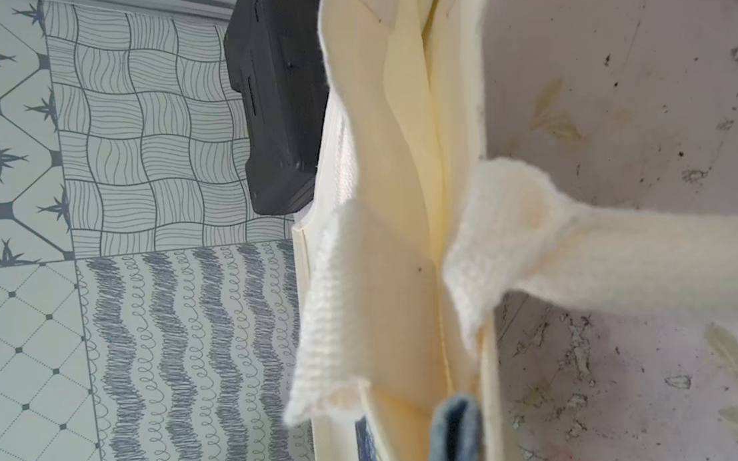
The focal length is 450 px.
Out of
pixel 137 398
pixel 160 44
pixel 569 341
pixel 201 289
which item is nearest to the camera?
pixel 569 341

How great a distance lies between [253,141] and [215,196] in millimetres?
141

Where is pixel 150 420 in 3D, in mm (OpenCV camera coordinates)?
(-260, 219, 603)

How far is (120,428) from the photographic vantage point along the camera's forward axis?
589 mm

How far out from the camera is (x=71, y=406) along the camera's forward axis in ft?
1.89

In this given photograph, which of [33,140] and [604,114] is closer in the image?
[604,114]

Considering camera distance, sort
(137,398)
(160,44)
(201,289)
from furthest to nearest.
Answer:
(160,44) → (201,289) → (137,398)

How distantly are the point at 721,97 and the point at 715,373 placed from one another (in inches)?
4.76

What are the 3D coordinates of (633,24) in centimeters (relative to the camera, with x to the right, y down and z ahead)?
(13.5, -9.8, 21.2)

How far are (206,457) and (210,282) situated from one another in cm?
21.3

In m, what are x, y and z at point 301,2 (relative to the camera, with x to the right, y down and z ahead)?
(-0.065, -0.225, 0.514)

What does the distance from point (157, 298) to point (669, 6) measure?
0.63 m

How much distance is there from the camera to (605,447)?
0.796ft

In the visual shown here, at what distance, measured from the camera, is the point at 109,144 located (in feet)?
2.16

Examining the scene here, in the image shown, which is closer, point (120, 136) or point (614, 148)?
point (614, 148)

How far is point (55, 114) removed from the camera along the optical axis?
64.3cm

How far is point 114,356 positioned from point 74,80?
0.33 m

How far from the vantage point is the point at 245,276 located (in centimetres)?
69.0

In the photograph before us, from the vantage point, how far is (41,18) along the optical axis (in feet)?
2.17

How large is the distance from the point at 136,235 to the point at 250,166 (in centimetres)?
17.1

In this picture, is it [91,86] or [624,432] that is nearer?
[624,432]

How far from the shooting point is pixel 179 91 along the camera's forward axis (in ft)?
2.34

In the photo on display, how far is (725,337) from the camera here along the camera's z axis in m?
0.18
